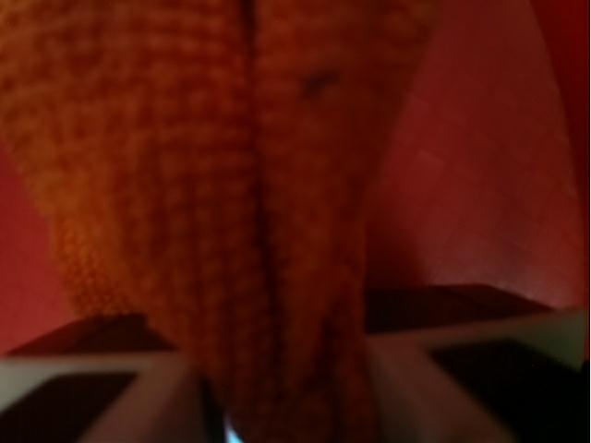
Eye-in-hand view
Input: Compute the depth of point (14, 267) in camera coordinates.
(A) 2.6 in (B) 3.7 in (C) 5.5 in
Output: A
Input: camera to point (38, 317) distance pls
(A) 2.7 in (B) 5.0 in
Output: A
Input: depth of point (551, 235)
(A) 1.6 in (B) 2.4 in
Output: B
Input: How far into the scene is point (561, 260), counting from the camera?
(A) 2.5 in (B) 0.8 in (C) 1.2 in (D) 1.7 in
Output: A
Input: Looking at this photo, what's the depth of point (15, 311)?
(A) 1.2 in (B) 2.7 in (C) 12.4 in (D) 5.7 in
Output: B
